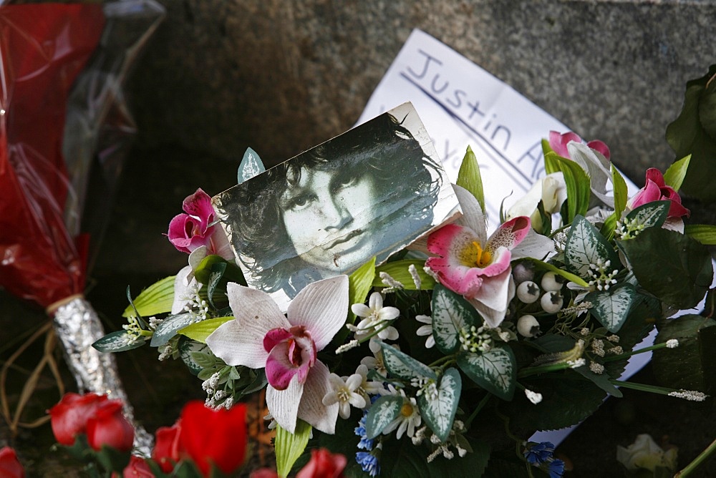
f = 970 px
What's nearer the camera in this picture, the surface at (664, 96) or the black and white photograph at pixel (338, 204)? black and white photograph at pixel (338, 204)
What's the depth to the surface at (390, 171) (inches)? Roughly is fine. 25
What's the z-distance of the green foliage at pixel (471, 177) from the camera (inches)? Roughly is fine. 26
